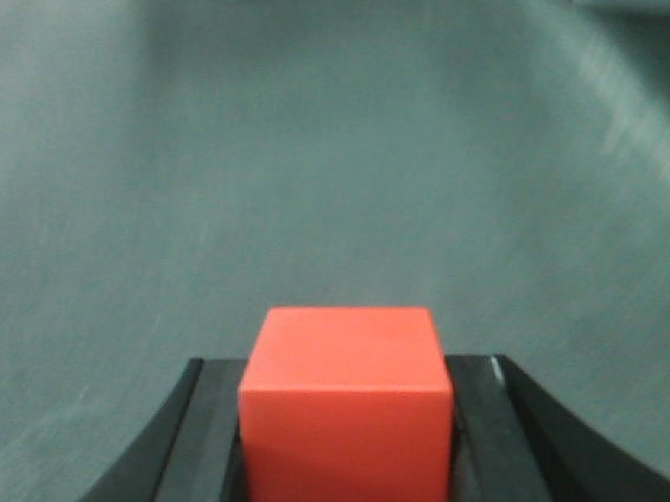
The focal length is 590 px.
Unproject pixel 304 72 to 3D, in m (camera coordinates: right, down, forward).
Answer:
(-0.027, -0.161, 0.527)

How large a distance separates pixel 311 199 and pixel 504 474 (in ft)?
1.080

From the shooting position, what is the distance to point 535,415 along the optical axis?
0.298ft

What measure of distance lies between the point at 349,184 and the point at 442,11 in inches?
10.36

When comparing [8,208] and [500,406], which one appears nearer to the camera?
[500,406]

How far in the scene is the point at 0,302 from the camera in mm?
377

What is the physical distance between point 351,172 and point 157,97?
207 mm

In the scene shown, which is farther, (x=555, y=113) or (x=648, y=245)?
(x=555, y=113)

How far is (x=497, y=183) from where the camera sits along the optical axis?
0.408 metres

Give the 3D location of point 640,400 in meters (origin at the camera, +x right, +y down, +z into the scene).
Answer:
(0.152, 0.075, 0.295)

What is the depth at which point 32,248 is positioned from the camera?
40.7cm

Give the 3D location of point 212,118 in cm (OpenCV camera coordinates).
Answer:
(-10.3, -11.2, 49.4)

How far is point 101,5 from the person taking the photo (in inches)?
25.64

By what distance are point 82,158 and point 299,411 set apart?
43.7 centimetres

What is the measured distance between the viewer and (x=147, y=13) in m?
0.630

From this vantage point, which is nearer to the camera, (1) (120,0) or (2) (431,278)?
(2) (431,278)

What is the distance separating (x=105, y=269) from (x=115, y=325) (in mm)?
49

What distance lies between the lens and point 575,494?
7.5 cm

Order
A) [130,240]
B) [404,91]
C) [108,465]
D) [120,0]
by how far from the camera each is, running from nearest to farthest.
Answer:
1. [108,465]
2. [130,240]
3. [404,91]
4. [120,0]

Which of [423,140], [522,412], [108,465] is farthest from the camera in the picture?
[423,140]

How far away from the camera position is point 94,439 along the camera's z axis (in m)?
0.309

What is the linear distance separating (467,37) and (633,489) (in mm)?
525

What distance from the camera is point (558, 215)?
0.383 m
